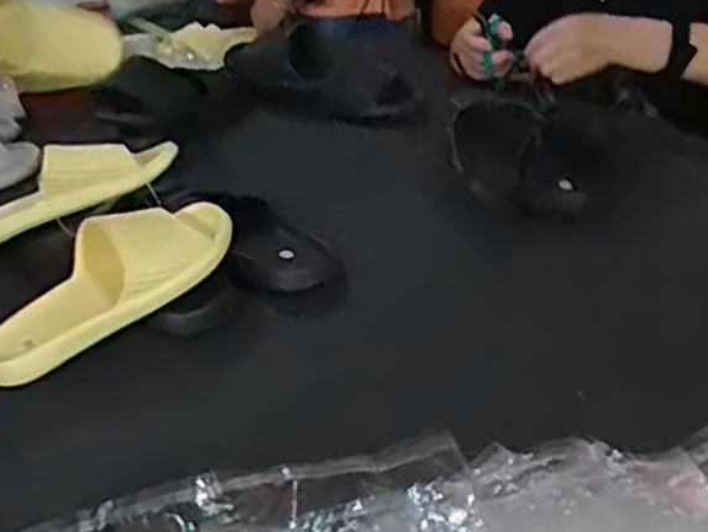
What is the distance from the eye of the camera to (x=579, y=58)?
40.18 inches

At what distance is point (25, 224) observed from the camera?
0.879 m

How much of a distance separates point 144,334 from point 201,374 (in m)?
0.089

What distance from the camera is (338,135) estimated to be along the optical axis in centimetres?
124.9

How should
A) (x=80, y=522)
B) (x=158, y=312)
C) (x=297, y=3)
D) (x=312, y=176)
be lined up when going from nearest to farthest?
1. (x=80, y=522)
2. (x=158, y=312)
3. (x=312, y=176)
4. (x=297, y=3)

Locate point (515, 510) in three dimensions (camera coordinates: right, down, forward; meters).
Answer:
(0.100, 0.150, 0.505)

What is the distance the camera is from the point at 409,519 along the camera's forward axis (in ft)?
1.665

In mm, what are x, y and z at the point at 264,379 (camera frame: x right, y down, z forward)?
(-91, 115, 838)

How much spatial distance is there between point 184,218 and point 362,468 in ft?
1.170

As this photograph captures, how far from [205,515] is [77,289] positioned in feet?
1.058

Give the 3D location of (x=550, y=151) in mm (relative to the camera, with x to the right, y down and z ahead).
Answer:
(235, -137, 984)

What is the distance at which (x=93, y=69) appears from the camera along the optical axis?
1120 mm

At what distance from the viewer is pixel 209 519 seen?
50.8 cm

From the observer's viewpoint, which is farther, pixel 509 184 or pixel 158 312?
pixel 509 184

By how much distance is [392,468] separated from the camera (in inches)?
21.12

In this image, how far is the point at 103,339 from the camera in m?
0.702

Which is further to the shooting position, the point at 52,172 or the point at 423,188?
the point at 423,188

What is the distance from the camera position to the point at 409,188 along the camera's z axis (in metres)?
1.017

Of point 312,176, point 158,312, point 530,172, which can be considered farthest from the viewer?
point 312,176

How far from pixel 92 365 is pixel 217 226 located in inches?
6.47

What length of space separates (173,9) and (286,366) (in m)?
1.696

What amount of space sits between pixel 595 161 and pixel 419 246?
25.1 centimetres
